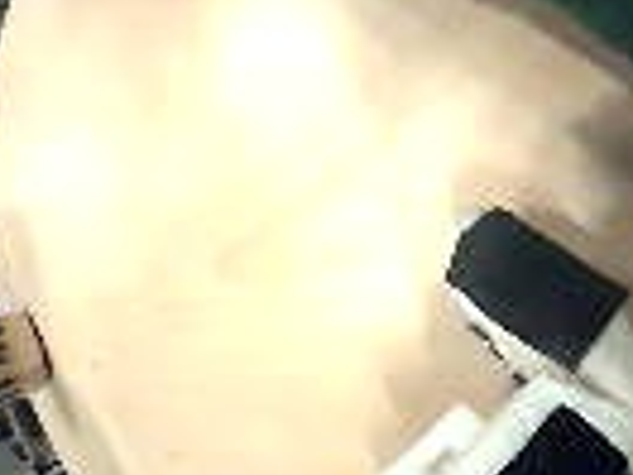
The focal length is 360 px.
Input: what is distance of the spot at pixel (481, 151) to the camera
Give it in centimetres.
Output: Roughly 7.9 centimetres
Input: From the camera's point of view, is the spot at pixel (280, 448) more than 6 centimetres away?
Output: Yes
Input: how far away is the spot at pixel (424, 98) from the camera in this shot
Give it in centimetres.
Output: Roughly 8.3 centimetres
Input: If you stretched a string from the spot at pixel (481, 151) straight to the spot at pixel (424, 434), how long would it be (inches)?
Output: Roughly 3.2 inches
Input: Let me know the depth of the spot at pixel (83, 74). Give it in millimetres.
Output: Roughly 177 millimetres
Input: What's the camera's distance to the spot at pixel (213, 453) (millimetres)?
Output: Roughly 170 millimetres
